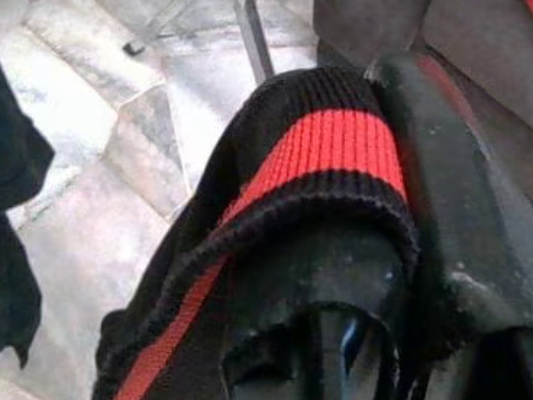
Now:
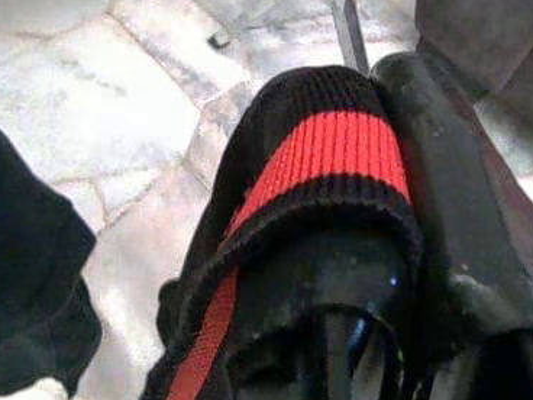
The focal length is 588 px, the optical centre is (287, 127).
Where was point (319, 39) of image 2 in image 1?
[227, 46]
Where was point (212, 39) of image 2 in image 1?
[127, 47]
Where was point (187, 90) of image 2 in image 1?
[104, 94]
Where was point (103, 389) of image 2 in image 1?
[32, 369]
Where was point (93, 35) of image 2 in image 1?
[9, 44]
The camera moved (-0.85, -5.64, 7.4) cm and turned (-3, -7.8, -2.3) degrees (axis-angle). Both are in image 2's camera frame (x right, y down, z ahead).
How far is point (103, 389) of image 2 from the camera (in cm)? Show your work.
Same point in image 1: (32, 369)
Lens distortion: small
With the camera's turn undone = (32, 369) rotated by (3, 7.8, 2.3) degrees = (118, 315)
Shift in y = 315 − 389 = -74 px
Pixels from centre = 315 − 127 = 188 px
Depth = (focal length × move down − pixels from centre × move ahead) ÷ shift = (588 × (-5.64) − 188 × 7.4) ÷ (-74) = (-3316.32 − 1391.2) ÷ (-74) = -4707.52 ÷ (-74) = 63.6 cm
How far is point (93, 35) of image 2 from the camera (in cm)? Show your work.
Same point in image 1: (9, 44)
Lens distortion: small
With the camera's turn undone = (9, 44) rotated by (3, 7.8, 2.3) degrees = (103, 8)
Shift in y = 8 − 35 = -27 px
Pixels from centre = 8 − 127 = -119 px
Depth = (focal length × move down − pixels from centre × move ahead) ÷ shift = (588 × (-5.64) − (-119) × 7.4) ÷ (-27) = (-3316.32 − (-880.6)) ÷ (-27) = -2435.72 ÷ (-27) = 90.2 cm
